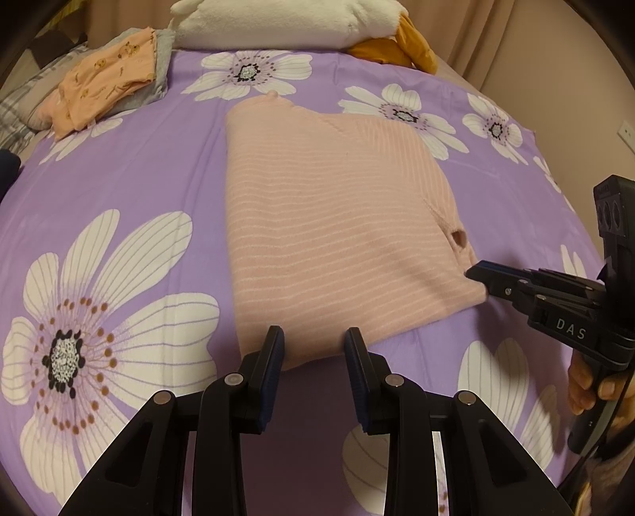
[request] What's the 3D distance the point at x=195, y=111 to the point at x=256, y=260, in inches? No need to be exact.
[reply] 12 inches.
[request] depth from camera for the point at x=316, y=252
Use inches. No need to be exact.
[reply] 5 inches.
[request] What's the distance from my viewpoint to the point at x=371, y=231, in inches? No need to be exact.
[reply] 6 inches.
